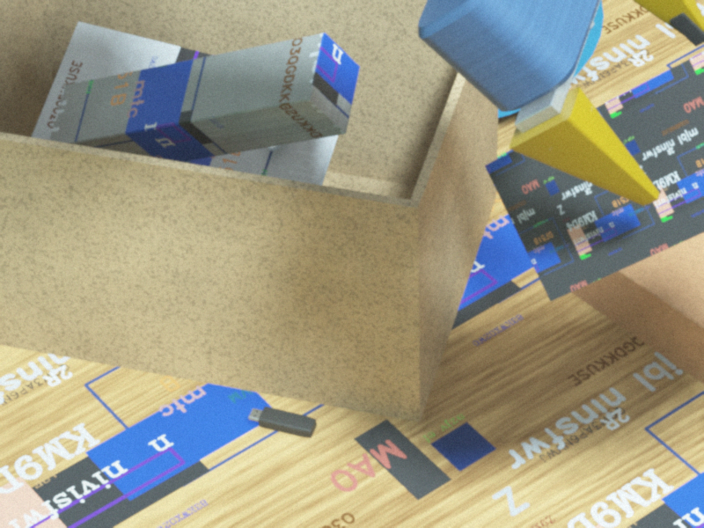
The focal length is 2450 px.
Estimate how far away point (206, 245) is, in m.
1.375
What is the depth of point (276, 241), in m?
1.358
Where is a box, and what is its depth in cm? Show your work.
Position in the image: (215, 102)
Opposite edges: (196, 59), (213, 155)
Size in pixels = √((213 − 196)² + (155 − 59)²) = 97 px
Physical size ≈ 5.5 cm
Depth = focal length × physical size ÷ size in pixels = 2450 × 5.5 ÷ 97 = 138.9 cm
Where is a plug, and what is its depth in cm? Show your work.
Position in the image: (284, 421)
Opposite edges: (250, 413), (314, 428)
Size in pixels = √((314 − 250)² + (428 − 413)²) = 66 px
Physical size ≈ 4.0 cm
Depth = focal length × physical size ÷ size in pixels = 2450 × 4.0 ÷ 66 = 148.5 cm
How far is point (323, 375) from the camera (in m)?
1.424
